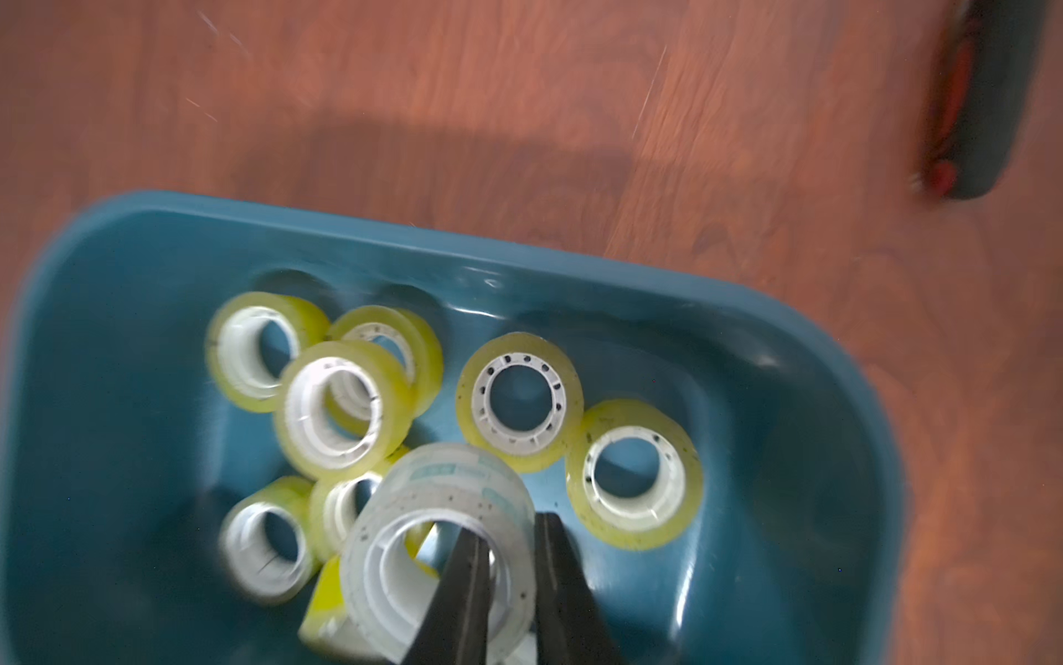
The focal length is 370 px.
Please work out how wide the yellowish tape roll located at column 326, row 455 is.
4.9cm
I need to know which of the whitish tape roll located at column 271, row 578 and the yellowish tape roll located at column 326, row 455 is farther from the camera.
the whitish tape roll
I need the actual distance from the whitish tape roll located at column 271, row 578 to the yellowish tape roll located at column 326, row 455, not the on-screen one.
7.2cm
